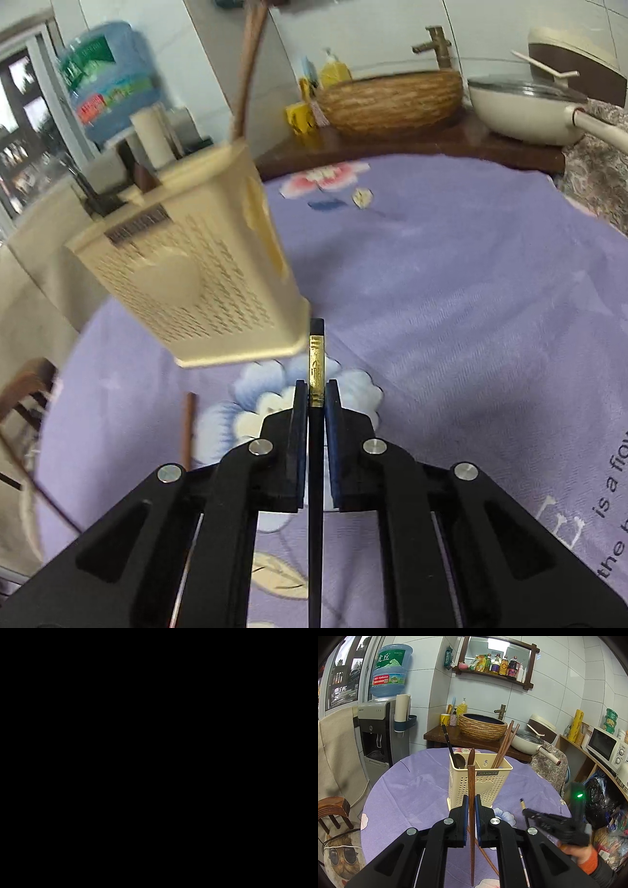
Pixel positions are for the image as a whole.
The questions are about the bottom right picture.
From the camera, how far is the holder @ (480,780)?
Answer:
263 mm
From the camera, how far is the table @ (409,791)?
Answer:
331 mm
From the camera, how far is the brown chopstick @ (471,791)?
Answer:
118 mm
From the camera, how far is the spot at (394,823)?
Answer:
228 mm
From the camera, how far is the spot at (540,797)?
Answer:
410 mm
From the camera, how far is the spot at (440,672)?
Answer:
712 mm
